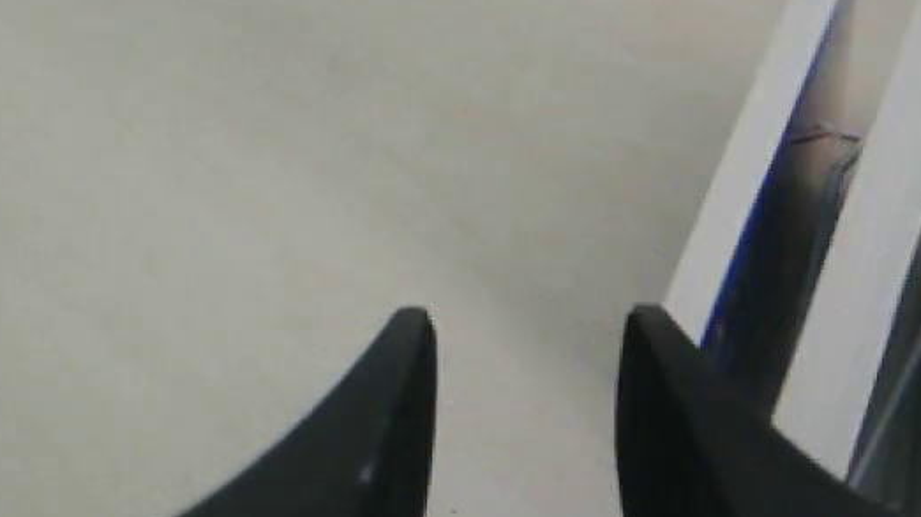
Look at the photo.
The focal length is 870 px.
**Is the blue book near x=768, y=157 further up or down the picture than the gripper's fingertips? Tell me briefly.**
The blue book near x=768, y=157 is further up in the picture.

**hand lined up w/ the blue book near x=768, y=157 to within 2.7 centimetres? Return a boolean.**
false

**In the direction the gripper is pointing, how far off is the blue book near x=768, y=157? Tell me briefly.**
Roughly 10.3 centimetres ahead of the tips.

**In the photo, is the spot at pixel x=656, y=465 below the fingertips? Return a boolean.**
True.

